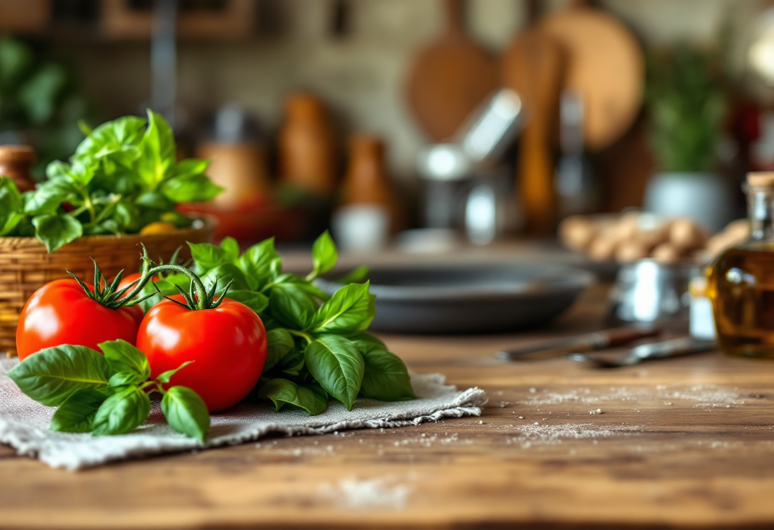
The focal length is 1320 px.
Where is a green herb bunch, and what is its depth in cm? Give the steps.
Position in the image: (303, 325)
Endpoints: (189, 243), (405, 399)
Apparent span = sqrt((405 - 189)^2 + (399 - 243)^2) = 266 px
Actual span ≈ 17.3 cm
Distance = focal length * actual span / apparent span = 1320 * 17.3 / 266 = 85.8 cm
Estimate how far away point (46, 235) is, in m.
0.920
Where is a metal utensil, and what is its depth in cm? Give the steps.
Position in the image: (578, 343)
Endpoints: (494, 355), (660, 329)
Apparent span = sqrt((660 - 494)^2 + (355 - 329)^2) = 168 px
Actual span ≈ 13.3 cm
Distance = focal length * actual span / apparent span = 1320 * 13.3 / 168 = 104.5 cm
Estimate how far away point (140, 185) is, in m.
0.985
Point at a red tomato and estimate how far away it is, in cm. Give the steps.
Position in the image: (208, 348)
Endpoints: (140, 325), (262, 369)
Apparent span = sqrt((262 - 140)^2 + (369 - 325)^2) = 130 px
Actual span ≈ 7.9 cm
Distance = focal length * actual span / apparent span = 1320 * 7.9 / 130 = 80.2 cm
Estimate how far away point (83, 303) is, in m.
0.833
